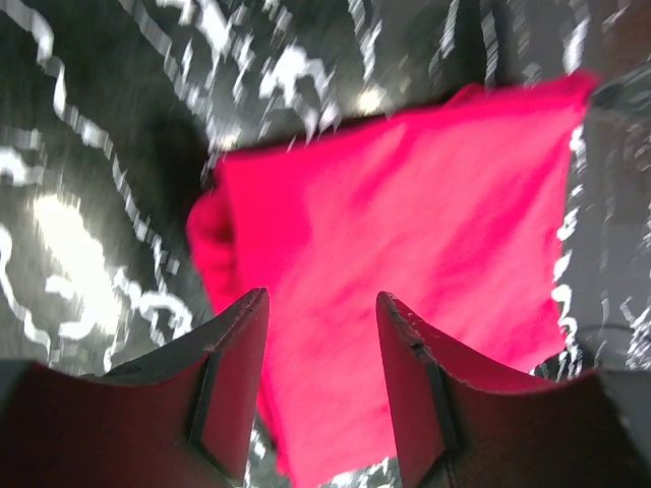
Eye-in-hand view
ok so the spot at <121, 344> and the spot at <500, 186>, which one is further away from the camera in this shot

spot at <500, 186>

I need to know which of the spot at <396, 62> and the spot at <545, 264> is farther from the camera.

spot at <545, 264>

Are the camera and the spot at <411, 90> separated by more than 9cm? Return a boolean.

True

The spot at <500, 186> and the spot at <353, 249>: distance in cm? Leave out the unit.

9.7

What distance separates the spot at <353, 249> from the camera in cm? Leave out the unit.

20.1

